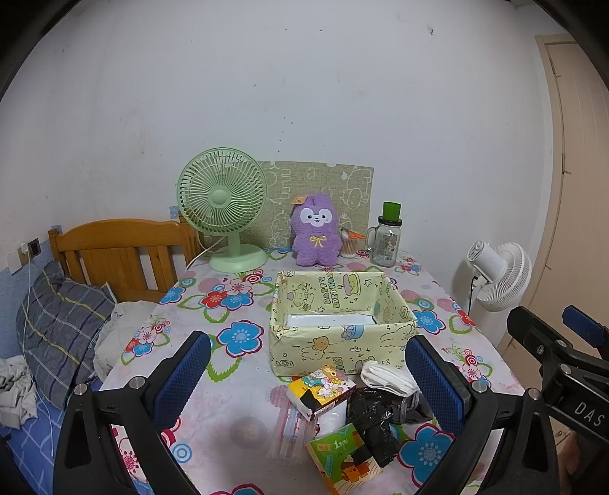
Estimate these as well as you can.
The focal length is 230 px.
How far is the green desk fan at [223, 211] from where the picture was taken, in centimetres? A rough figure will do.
50 centimetres
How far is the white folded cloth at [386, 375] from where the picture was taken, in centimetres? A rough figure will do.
24 centimetres
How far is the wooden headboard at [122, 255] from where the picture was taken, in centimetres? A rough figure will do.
72 centimetres
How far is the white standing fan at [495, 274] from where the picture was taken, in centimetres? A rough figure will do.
66 centimetres
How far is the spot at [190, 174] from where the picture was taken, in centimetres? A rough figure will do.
45 centimetres
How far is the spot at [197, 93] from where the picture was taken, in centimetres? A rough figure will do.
54 centimetres
